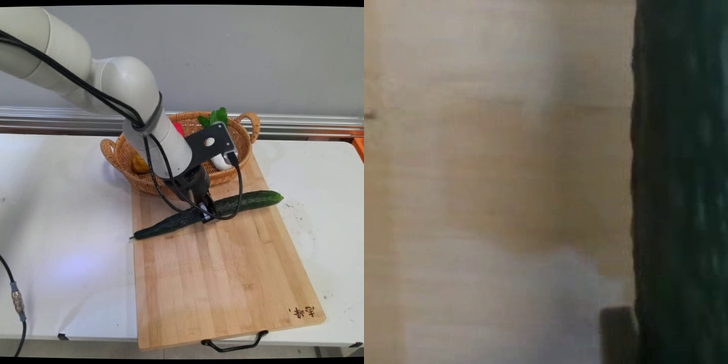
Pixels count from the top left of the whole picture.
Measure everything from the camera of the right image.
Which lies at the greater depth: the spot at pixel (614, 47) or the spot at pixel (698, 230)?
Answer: The spot at pixel (614, 47)
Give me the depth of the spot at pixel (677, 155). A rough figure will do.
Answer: 0.15 m
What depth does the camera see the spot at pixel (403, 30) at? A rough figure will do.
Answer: 0.26 m
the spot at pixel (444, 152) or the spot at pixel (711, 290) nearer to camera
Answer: The spot at pixel (711, 290)
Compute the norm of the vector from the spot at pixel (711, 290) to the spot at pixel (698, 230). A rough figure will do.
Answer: 0.01 m
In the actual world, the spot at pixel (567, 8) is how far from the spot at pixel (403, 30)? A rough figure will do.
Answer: 0.05 m
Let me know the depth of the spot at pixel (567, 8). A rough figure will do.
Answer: 0.26 m
